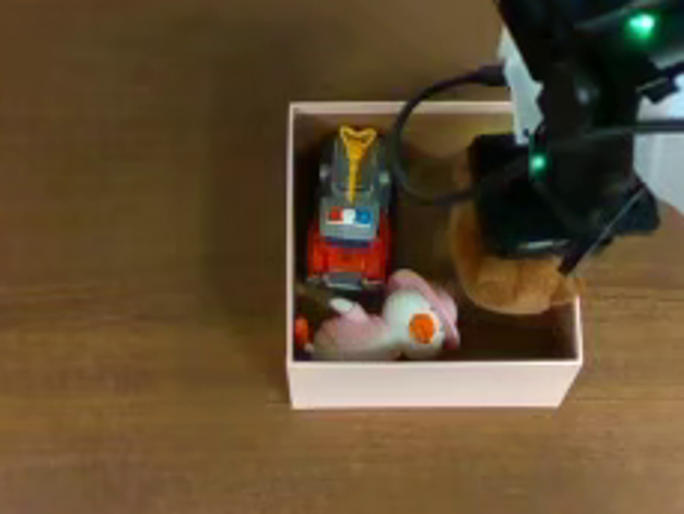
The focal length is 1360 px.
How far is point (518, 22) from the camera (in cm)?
69.3
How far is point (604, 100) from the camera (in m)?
0.60
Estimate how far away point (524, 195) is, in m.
0.75
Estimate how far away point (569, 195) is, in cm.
71.3
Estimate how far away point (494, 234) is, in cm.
74.5
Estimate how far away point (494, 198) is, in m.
0.75
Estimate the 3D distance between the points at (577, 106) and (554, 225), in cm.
15.9
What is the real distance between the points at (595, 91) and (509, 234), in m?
0.17
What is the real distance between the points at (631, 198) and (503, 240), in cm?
8.1
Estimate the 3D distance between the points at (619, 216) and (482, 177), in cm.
8.0
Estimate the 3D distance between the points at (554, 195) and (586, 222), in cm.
3.1
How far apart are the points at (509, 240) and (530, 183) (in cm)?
3.3
